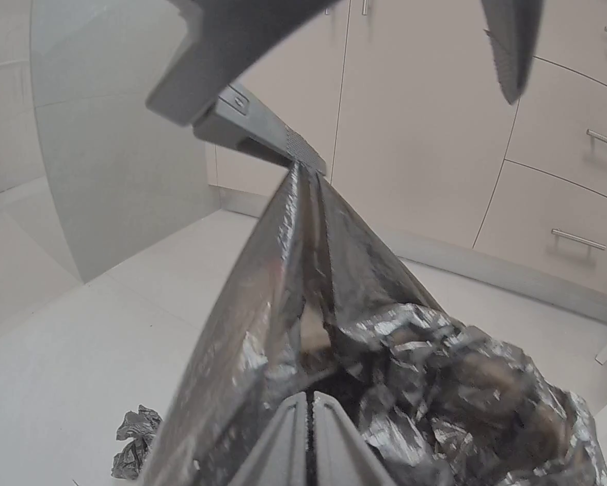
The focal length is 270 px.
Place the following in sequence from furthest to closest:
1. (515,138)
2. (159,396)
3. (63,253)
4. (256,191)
1. (256,191)
2. (63,253)
3. (515,138)
4. (159,396)

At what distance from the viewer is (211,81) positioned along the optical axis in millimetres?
65

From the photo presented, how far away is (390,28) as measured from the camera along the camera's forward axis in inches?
17.96

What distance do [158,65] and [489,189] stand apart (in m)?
0.833

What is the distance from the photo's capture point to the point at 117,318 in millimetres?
456

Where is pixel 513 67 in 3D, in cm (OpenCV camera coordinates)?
(7.3, -6.3, 6.8)

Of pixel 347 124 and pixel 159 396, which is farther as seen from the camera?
pixel 347 124

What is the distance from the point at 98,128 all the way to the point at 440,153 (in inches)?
29.38

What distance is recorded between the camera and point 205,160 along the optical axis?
79.7 cm

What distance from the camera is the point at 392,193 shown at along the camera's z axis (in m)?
0.619

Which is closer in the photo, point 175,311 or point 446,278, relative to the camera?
point 175,311

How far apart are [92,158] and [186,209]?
332 mm

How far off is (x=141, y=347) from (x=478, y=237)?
750 mm

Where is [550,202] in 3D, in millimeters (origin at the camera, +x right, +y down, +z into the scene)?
(541, -96, 447)

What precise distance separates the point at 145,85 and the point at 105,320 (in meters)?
0.539

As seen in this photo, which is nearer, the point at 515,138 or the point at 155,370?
the point at 155,370

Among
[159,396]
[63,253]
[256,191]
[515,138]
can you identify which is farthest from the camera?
[256,191]

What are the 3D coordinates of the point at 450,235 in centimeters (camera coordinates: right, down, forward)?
(35.5, -2.2, 59.2)

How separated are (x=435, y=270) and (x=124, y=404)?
76.2 centimetres

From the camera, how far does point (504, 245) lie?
21.11 inches

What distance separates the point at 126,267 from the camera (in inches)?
23.76

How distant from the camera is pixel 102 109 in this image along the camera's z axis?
46.1 cm

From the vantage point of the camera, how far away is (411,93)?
1.647 feet
